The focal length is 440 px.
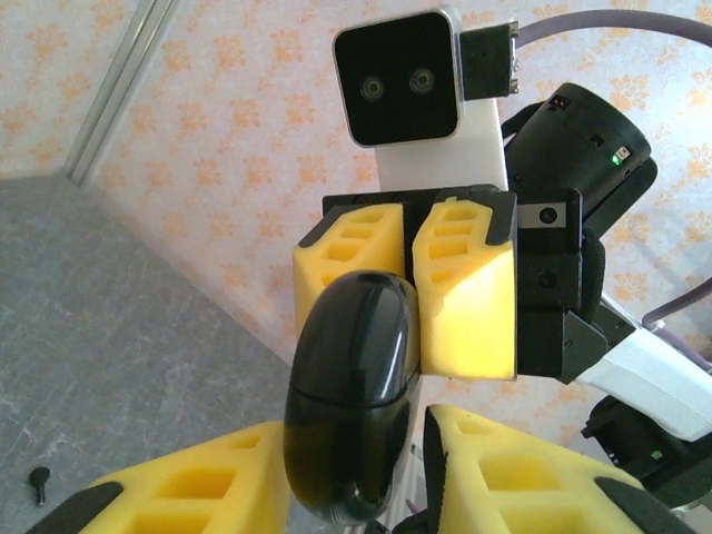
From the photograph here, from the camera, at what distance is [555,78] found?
23.87 inches

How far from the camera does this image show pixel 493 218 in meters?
0.122

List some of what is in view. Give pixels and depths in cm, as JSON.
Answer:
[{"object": "charging case", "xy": [356, 334], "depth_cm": 7.4}]

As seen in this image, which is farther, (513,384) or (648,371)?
(513,384)

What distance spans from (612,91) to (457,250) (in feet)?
2.086

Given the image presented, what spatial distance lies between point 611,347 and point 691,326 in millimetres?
536

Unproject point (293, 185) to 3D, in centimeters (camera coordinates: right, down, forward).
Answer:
(-9.6, -13.9, 73.3)

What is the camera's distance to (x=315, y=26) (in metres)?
0.654

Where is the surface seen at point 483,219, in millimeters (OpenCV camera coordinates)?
(37, -13, 122)

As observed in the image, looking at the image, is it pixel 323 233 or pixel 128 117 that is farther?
pixel 128 117

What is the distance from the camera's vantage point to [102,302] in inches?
23.94

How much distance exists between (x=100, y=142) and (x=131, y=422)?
20.05 inches

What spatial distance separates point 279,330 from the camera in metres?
0.820

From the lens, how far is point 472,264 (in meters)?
0.099

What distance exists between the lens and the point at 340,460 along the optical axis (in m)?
0.071

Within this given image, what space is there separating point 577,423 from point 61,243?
34.80 inches

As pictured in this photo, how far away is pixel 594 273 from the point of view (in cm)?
23.4

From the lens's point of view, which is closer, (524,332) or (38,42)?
(524,332)
